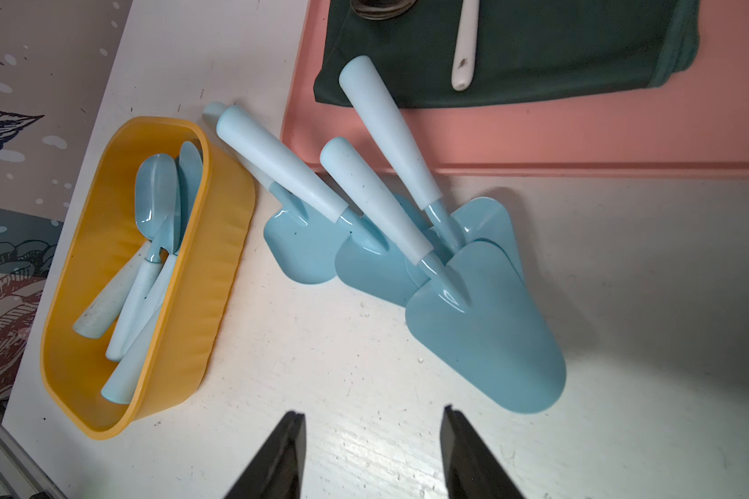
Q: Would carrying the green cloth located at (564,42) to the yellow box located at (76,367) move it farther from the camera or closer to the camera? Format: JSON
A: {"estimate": "farther"}
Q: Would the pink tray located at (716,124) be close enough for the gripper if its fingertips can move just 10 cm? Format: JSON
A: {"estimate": false}
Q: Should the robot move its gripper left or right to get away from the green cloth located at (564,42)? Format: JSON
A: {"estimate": "left"}
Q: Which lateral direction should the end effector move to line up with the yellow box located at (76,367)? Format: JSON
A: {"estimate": "left"}
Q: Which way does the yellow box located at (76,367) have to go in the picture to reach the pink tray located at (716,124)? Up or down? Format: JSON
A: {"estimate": "up"}
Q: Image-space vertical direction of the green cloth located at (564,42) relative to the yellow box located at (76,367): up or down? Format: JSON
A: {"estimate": "up"}
